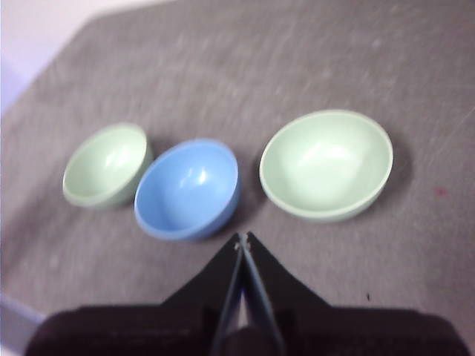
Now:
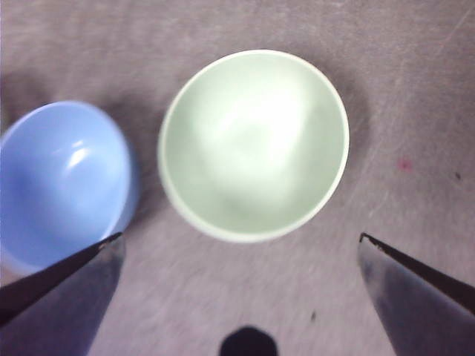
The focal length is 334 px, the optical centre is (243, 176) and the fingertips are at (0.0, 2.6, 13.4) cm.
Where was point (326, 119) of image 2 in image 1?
[377, 156]
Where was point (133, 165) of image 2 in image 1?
[239, 179]
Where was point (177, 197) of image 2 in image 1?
[270, 193]
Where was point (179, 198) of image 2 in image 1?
[270, 193]
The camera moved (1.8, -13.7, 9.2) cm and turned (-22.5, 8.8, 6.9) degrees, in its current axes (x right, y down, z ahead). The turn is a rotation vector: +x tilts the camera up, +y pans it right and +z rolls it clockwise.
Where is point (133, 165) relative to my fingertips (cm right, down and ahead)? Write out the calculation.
Same point in image 1: (239, 179)
Lens distortion: small
Corrected for the turn = (239, 179) rotated by (22.5, -8.8, -6.9) degrees = (176, 44)
Disparity in y = 44 - 165 = -121 px
Pixels from centre = 44 - 176 = -132 px
Depth = (focal length * move down - pixels from centre * move ahead) / disparity = (334 * (-13.7) - (-132) * 9.2) / (-121) = (-4575.8 - (-1214.4)) / (-121) = -3361.4 / (-121) = 27.8 cm
Right of the camera = (x - centre x) * depth / focal length = (133 - 243) * 27.8 / 334 = -9.2 cm
Down from the camera = (y - centre y) * depth / focal length = (165 - 176) * 27.8 / 334 = -0.9 cm
Offset = (right, down, depth) - fingertips = (-9.2, -0.9, 27.8) - (0.0, 2.6, 13.4) = (-9.2, -3.5, 14.4) cm
Would the fingertips close on that exact spot? no
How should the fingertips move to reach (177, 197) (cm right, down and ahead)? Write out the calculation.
Same point in image 1: (270, 193)
Lens distortion: small
Corrected for the turn = (270, 193) rotated by (22.5, -8.8, -6.9) degrees = (212, 57)
Disparity in y = 57 - 197 = -140 px
Pixels from centre = 57 - 176 = -119 px
Depth = (focal length * move down - pixels from centre * move ahead) / disparity = (334 * (-13.7) - (-119) * 9.2) / (-140) = (-4575.8 - (-1094.8)) / (-140) = -3481 / (-140) = 24.9 cm
Right of the camera = (x - centre x) * depth / focal length = (177 - 243) * 24.9 / 334 = -4.9 cm
Down from the camera = (y - centre y) * depth / focal length = (197 - 176) * 24.9 / 334 = 1.6 cm
Offset = (right, down, depth) - fingertips = (-4.9, 1.6, 24.9) - (0.0, 2.6, 13.4) = (-4.9, -1.0, 11.5) cm
Would the fingertips close on that exact spot? no
